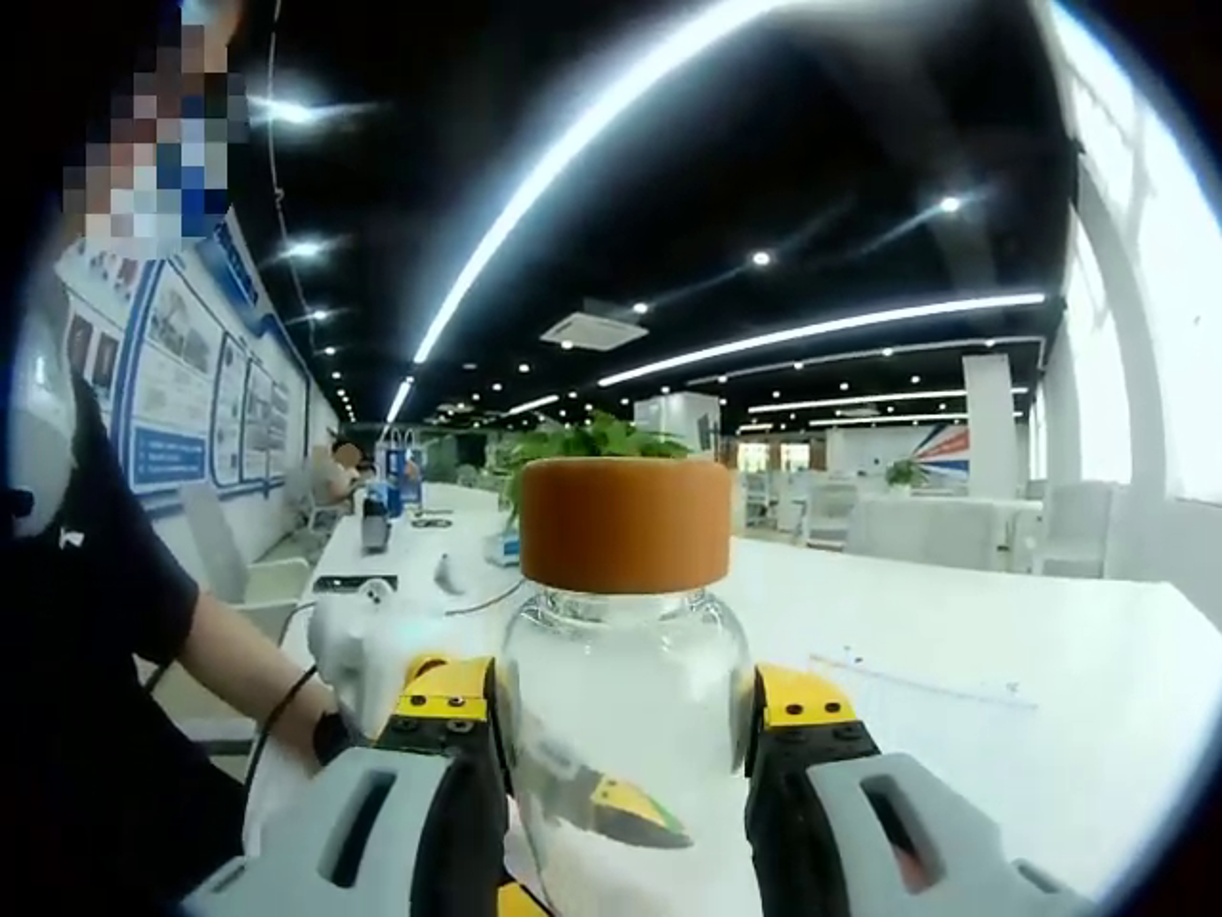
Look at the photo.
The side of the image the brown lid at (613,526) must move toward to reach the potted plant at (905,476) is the right.
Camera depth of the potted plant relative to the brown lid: farther.
